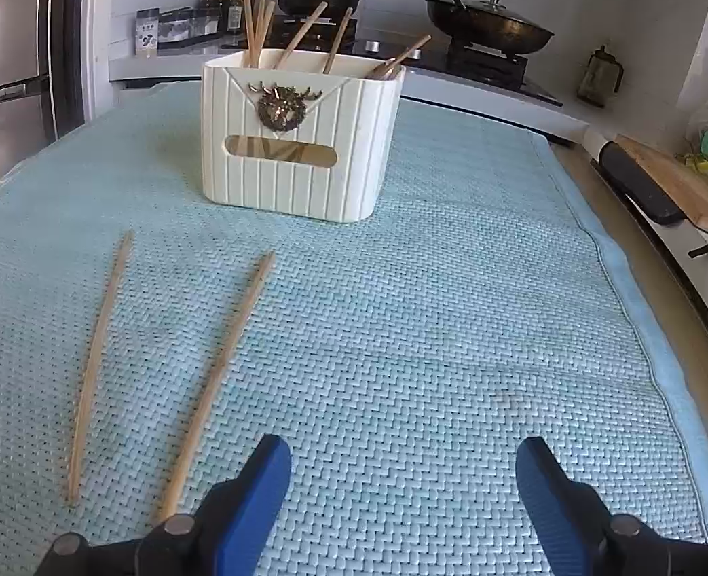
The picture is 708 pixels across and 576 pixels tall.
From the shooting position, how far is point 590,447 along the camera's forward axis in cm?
19.7

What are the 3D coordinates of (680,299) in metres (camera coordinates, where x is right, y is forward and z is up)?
(0.342, 0.342, -0.004)

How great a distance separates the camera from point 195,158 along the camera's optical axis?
0.429 metres

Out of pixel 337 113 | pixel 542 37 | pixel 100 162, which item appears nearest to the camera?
pixel 337 113

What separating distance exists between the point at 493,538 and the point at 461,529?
0.016 meters

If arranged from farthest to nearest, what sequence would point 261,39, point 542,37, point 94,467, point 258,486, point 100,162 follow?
point 542,37 → point 100,162 → point 261,39 → point 94,467 → point 258,486

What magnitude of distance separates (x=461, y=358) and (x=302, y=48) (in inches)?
32.05

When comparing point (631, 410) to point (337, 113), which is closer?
point (631, 410)

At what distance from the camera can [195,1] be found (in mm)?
948

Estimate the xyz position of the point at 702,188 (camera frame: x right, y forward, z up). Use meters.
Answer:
(0.498, 0.439, 0.164)

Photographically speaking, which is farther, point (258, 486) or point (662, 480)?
point (662, 480)

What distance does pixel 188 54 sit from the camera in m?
0.713

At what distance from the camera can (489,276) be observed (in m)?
0.318

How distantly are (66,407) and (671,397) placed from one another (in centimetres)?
39.3

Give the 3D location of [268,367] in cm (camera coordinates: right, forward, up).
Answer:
(-4.8, 22.4, -4.3)

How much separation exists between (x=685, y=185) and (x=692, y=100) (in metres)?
0.453

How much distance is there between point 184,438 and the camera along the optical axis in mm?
181

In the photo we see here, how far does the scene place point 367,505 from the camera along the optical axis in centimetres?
16.7

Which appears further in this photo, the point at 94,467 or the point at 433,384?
the point at 433,384

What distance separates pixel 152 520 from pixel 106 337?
121 millimetres

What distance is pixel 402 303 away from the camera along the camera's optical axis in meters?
0.276

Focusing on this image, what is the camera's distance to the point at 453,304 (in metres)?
0.283

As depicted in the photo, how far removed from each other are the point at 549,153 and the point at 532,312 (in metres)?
0.451
